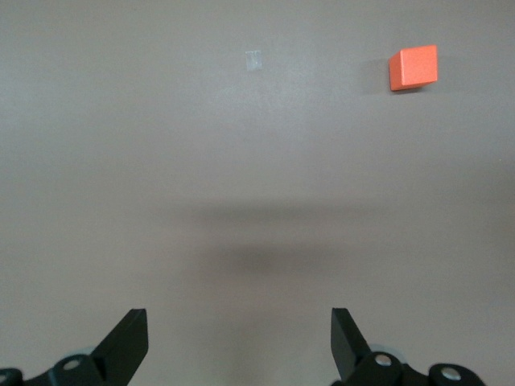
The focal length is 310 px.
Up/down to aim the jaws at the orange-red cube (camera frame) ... up
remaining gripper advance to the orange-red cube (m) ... 0.30
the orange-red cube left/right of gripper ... right
